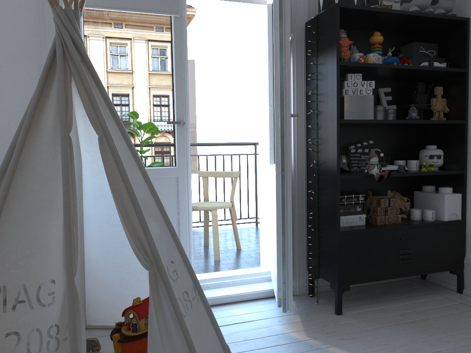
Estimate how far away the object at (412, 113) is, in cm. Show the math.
Edge pixels: (374, 118), (444, 118)
Physical size ≈ 42.7 cm
Size in the image = 444 − 374 = 70 px
Focal length ≈ 410 px
Depth = focal length × physical size / size in the image = 410 × 42.7 / 70 = 250.1 cm
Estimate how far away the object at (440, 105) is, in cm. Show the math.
Edge pixels: (439, 86), (439, 120)
Physical size ≈ 21.0 cm
Size in the image = 120 − 86 = 34 px
Depth = focal length × physical size / size in the image = 410 × 21.0 / 34 = 253.2 cm
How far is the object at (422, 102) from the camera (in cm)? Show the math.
Edge pixels: (431, 82), (421, 119)
Physical size ≈ 24.3 cm
Size in the image = √((431 − 421)² + (119 − 82)²) = 38 px
Depth = focal length × physical size / size in the image = 410 × 24.3 / 38 = 262.2 cm
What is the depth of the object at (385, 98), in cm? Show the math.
Edge pixels: (385, 87), (385, 107)
Physical size ≈ 12.5 cm
Size in the image = 107 − 87 = 20 px
Depth = focal length × physical size / size in the image = 410 × 12.5 / 20 = 256.2 cm
